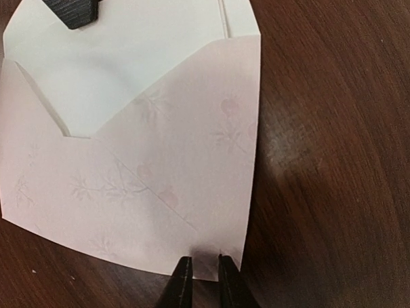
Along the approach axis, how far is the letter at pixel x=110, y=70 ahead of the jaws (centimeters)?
Still 4.1 cm.
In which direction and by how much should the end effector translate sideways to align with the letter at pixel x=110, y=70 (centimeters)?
4.4 cm to the left, roughly.
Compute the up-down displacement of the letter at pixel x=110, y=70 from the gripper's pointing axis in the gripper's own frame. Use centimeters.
I'd say 7.9 cm up.
